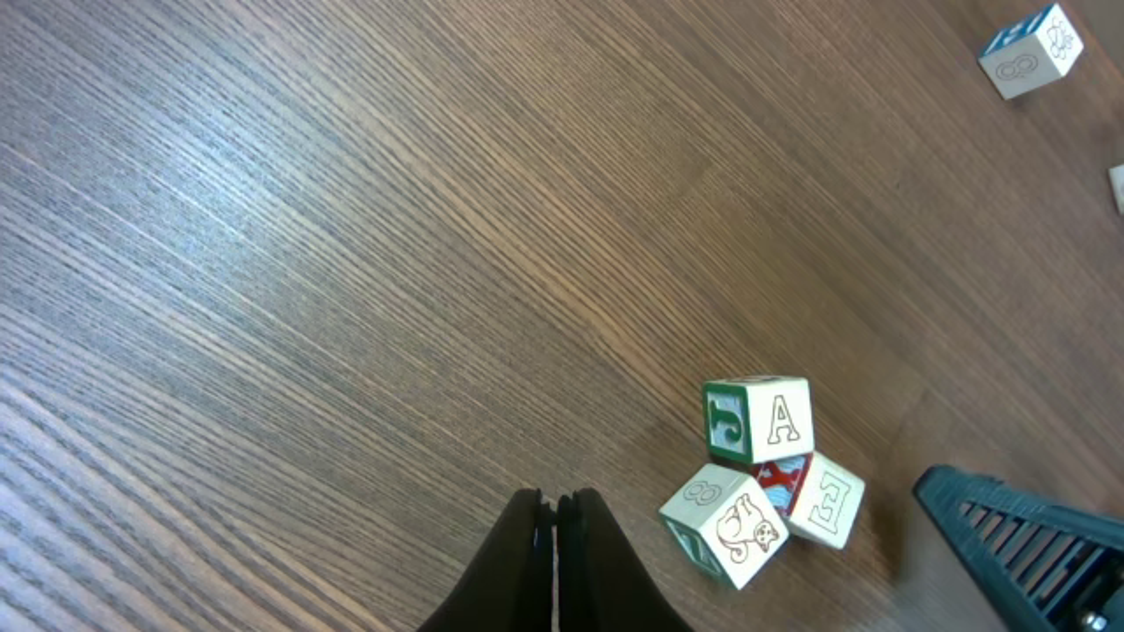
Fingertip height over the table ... 116 mm.
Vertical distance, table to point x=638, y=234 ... 0 mm.
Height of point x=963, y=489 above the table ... 50 mm.
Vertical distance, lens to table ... 207 mm.
